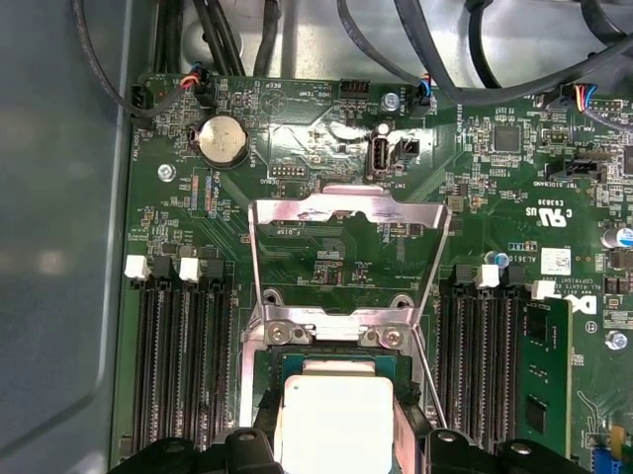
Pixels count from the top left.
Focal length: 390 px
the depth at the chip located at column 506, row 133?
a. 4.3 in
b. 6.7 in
b

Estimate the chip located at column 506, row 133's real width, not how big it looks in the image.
0.4 in.

